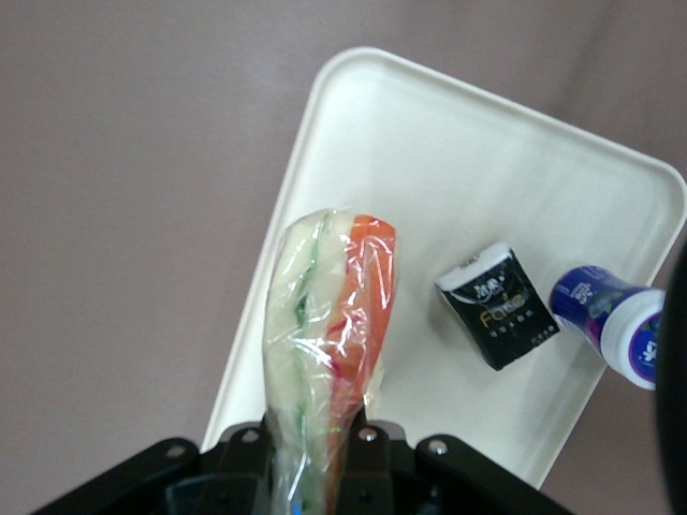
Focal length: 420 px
After mirroring the image left-to-right, would the sandwich sit to the right or left of the blue-capped jar?
right
Would shifting the sandwich a little to the left in the picture bring it closer to the blue-capped jar there?
no
Which side edge of the frame is the small black box at (497, 305) farthest from: right or left?
left
